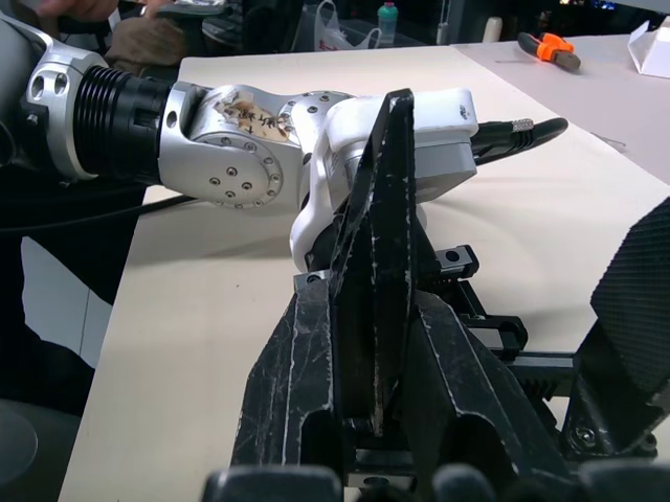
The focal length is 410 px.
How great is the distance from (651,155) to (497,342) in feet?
1.12

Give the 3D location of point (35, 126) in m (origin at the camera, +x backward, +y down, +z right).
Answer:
(-0.188, -0.059, -0.141)

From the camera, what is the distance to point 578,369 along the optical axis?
0.11 m

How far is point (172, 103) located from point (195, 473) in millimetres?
162

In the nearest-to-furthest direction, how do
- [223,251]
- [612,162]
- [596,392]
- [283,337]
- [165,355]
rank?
[283,337]
[596,392]
[165,355]
[223,251]
[612,162]

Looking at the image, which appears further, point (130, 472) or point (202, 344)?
point (202, 344)

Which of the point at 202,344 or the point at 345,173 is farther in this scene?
the point at 202,344

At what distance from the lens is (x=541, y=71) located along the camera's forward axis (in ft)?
1.74

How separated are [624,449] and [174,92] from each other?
219mm

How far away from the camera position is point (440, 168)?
0.12 metres

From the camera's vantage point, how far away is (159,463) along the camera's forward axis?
0.15 meters

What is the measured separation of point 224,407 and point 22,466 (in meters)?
0.23

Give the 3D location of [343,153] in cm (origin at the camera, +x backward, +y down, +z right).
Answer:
(-12.9, -3.1, 0.2)

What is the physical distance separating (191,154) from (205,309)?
7.7 cm

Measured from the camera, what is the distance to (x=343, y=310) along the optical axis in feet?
0.26

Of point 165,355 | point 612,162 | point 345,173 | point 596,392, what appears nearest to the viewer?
point 596,392

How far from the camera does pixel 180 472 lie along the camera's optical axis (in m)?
0.14

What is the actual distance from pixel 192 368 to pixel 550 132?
0.17 metres

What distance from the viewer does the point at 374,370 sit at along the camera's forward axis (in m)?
0.08

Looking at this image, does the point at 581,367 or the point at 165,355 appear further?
the point at 165,355

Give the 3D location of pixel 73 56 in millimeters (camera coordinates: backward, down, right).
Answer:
(-194, -94, -127)

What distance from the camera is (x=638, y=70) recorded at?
529mm

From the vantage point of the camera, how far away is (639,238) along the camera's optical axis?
88 millimetres
